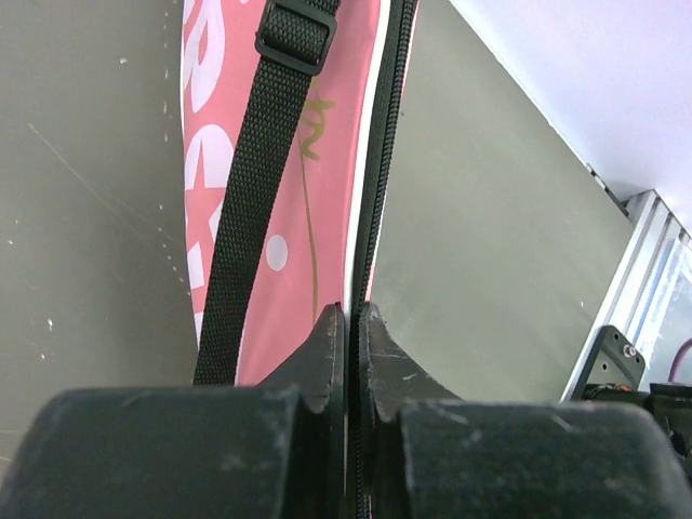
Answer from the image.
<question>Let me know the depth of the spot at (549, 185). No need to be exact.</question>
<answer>It's roughly 47 centimetres from the lens.</answer>
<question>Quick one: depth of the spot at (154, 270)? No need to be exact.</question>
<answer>Its depth is about 28 centimetres.</answer>
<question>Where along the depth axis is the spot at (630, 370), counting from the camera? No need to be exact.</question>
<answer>Roughly 46 centimetres.</answer>
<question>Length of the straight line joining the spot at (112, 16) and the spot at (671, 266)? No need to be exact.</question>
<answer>approx 65 centimetres</answer>
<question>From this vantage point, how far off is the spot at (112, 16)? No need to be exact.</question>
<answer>30 centimetres or so.</answer>
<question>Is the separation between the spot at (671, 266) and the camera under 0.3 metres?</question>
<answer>No.</answer>
